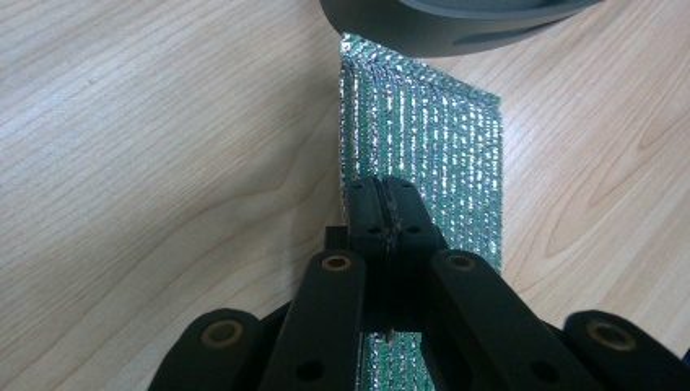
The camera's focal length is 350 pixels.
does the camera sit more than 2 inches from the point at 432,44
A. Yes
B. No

A

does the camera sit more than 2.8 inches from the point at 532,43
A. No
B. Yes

B

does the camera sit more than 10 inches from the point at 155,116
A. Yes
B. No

B

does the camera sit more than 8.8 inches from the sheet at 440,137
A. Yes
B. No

B

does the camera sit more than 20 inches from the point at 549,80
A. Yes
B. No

B

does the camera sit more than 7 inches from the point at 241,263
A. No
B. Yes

A

